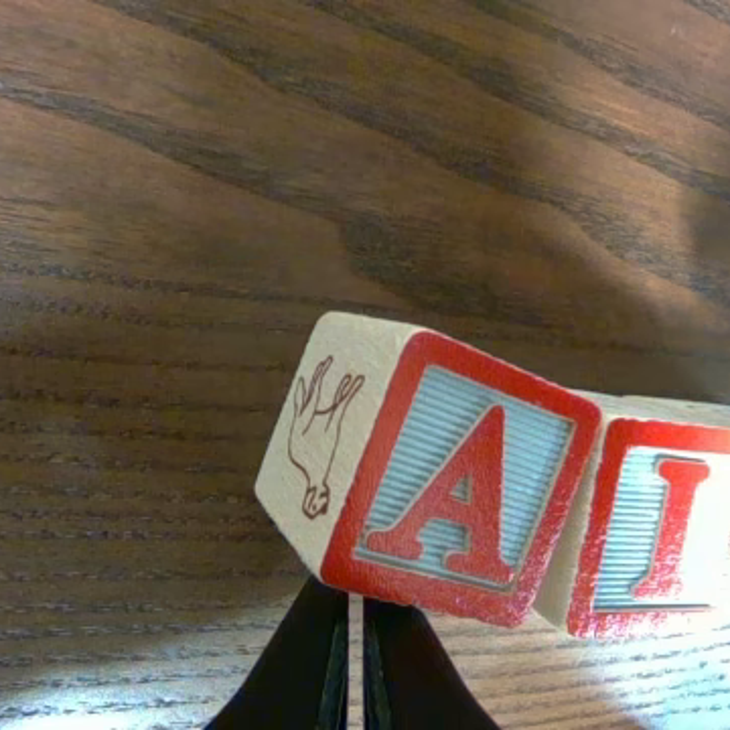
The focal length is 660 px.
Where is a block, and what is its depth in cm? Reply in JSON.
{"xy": [430, 449], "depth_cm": 7.3}
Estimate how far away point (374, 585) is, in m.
0.072
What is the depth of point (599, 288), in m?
0.116
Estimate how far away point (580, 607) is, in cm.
8.4
